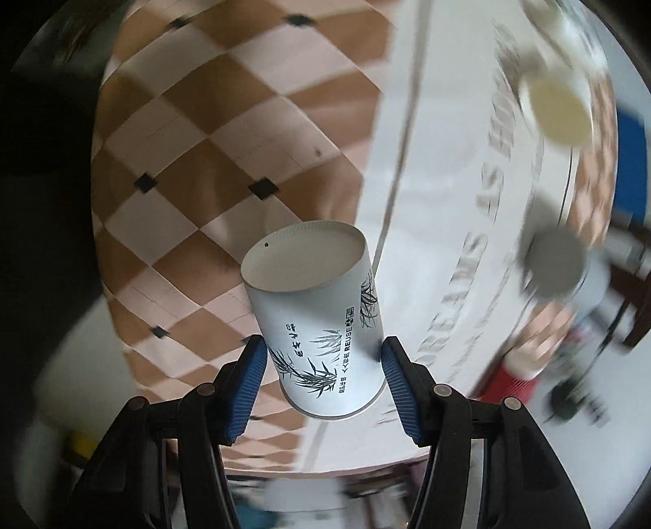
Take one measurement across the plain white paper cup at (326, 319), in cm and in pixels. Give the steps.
True span ≈ 4.9 cm
Edges: (261, 332), (378, 309)
Span in pixels = √((378 − 261)² + (332 − 309)²) = 119 px
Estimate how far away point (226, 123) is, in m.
0.12
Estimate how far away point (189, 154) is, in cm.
12.1
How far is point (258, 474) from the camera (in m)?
0.32
